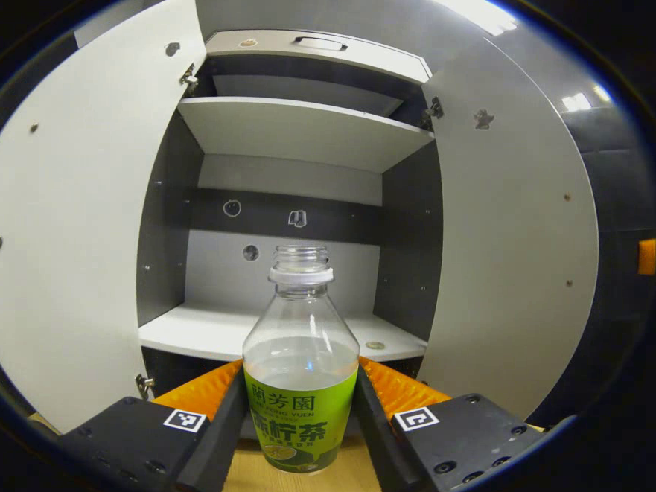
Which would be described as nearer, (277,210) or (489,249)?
(489,249)

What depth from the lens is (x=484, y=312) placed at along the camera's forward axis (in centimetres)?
26.1

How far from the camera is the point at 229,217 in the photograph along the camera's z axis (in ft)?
1.782

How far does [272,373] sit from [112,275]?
0.818 ft

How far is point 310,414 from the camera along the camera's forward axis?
0.089 meters

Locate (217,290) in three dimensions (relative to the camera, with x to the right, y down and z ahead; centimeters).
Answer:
(-27.1, 12.6, 53.1)

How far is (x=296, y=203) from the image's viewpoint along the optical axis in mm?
590

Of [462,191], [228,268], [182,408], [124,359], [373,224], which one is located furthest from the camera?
[373,224]

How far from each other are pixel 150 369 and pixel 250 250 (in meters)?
0.384

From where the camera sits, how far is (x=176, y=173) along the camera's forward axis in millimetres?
380

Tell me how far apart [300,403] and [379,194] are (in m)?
0.638

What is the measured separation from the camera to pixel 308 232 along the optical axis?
0.594m

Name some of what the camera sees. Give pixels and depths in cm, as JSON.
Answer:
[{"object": "bottle", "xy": [301, 363], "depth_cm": 9.4}, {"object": "open cabinet", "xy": [301, 199], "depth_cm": 59.3}]

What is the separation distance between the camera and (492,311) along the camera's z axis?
9.76 inches

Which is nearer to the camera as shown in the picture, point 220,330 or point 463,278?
point 463,278

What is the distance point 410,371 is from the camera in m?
0.375

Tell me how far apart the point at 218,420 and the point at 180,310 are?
47.2 centimetres

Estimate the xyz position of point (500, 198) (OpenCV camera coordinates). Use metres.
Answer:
(0.237, -0.072, 0.255)
